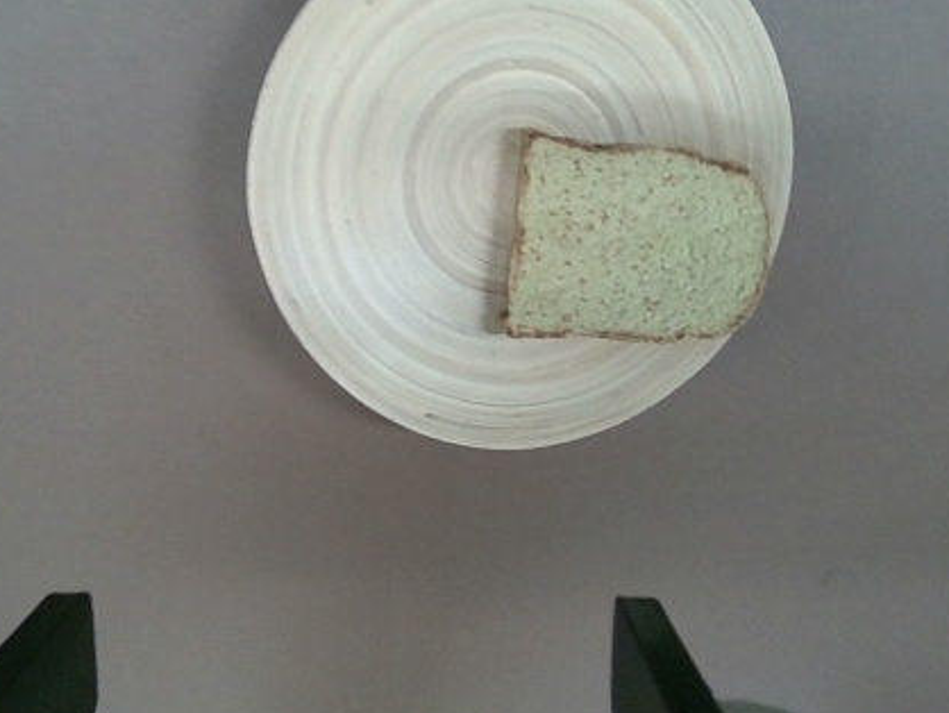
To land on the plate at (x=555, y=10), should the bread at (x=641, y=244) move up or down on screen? up
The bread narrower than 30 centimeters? yep
